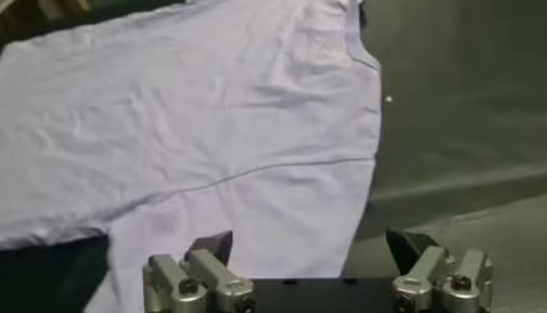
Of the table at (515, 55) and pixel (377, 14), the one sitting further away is pixel (377, 14).
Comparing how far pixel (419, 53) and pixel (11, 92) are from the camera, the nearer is pixel (419, 53).
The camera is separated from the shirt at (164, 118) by 16.6in.
